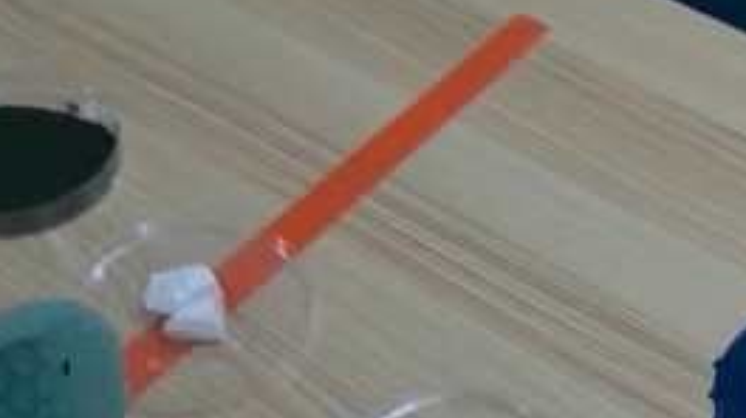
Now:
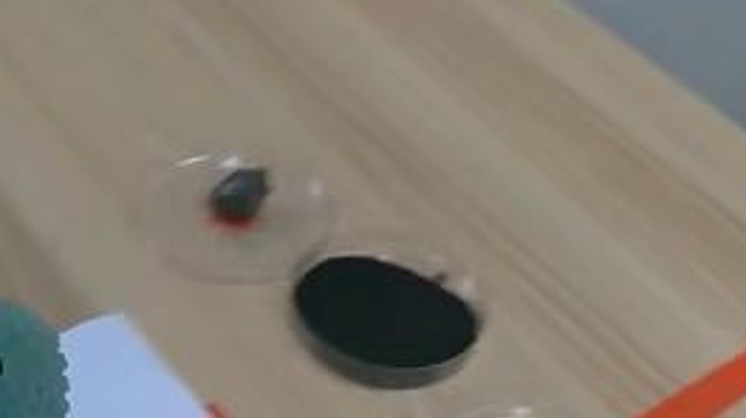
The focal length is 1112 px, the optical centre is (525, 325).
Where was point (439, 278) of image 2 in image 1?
[71, 108]
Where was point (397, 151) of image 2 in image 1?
out of view
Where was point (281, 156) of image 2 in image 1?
out of view
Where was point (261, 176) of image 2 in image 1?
out of view
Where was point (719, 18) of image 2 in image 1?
out of view
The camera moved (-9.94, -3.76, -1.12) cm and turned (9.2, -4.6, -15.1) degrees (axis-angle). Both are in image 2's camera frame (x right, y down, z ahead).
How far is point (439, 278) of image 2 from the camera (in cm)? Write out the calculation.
In image 1: (71, 108)
Lens distortion: small
Without the rotation = (71, 108) rotated by (-9.2, 4.6, 15.1) degrees = (226, 198)
Shift in x = 226 - 439 = -213 px
Pixels from centre = 226 - 525 = -299 px
Depth = (focal length * move right - pixels from centre * move ahead) / shift = (1112 * (-9.94) - (-299) * (-1.12)) / (-213) = (-11053.28 - 334.88) / (-213) = -11388.16 / (-213) = 53.5 cm
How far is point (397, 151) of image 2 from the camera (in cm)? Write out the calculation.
In image 1: out of view, so can't triangulate
Depth ~ 58.7 cm
